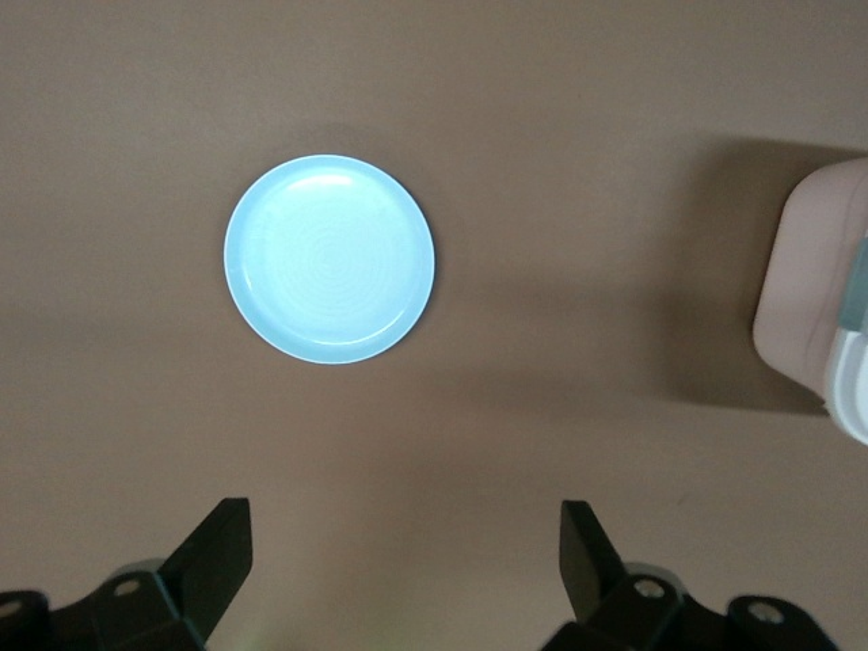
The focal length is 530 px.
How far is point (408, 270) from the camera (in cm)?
47.9
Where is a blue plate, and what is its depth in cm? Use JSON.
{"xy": [330, 257], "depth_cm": 47.6}
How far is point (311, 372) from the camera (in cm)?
50.6
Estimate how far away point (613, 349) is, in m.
0.513
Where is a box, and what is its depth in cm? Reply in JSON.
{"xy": [814, 311], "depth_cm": 41.3}
